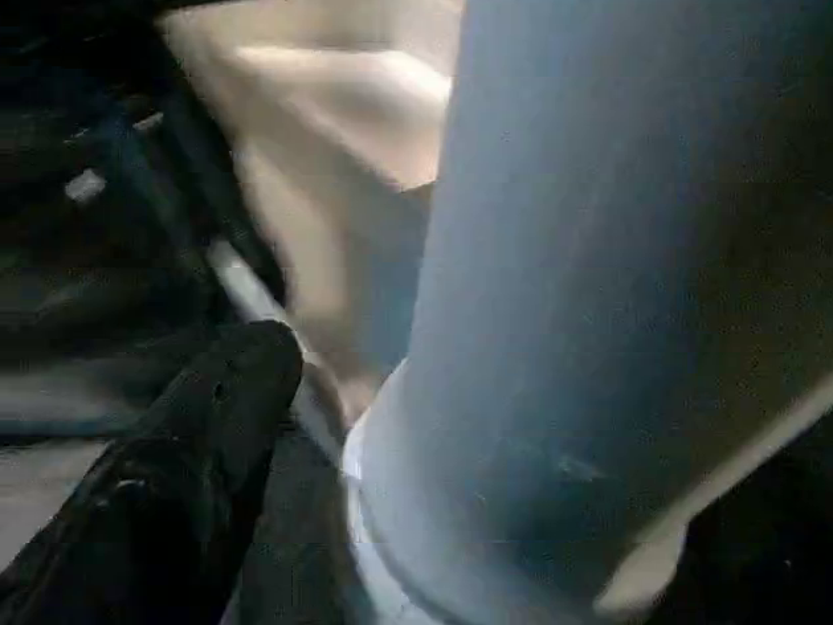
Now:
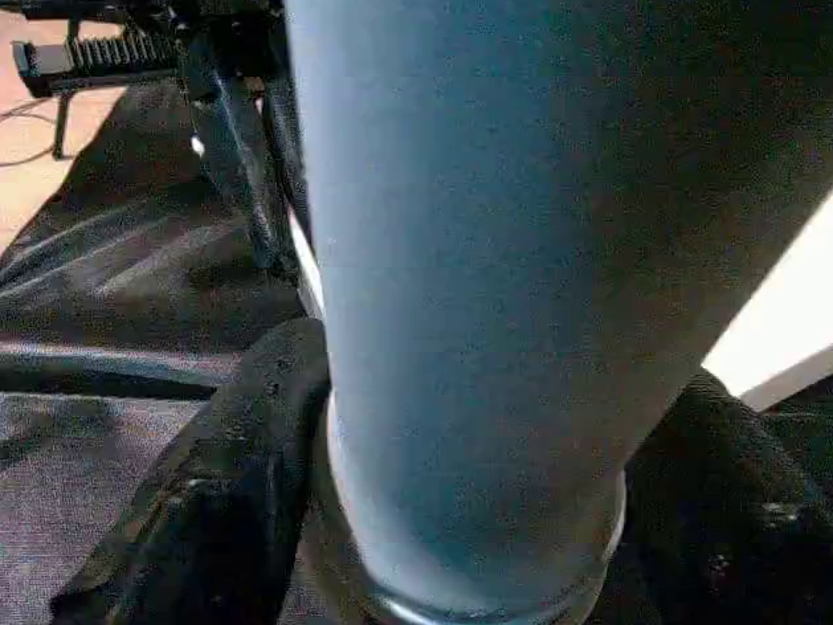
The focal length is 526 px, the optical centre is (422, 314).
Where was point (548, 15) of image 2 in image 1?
moved
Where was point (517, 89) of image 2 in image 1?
moved
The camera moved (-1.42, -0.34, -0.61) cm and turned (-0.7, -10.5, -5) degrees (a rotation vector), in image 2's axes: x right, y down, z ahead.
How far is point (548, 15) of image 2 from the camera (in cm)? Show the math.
Same point in image 1: it moved, so can't triangulate
Depth ≈ 3.2 cm
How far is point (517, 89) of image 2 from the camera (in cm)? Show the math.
Same point in image 1: it moved, so can't triangulate
Depth ≈ 3.4 cm
